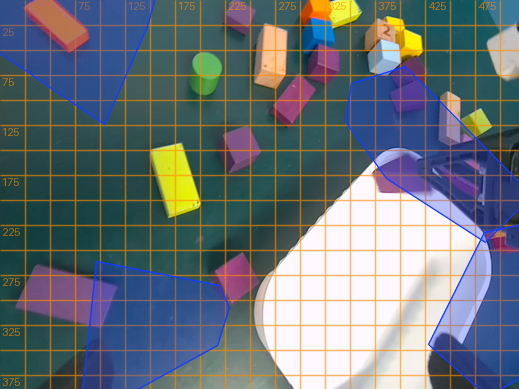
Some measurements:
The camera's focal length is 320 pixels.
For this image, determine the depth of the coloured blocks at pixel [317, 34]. ~38.9 cm
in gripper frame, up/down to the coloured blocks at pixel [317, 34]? 3.7 cm up
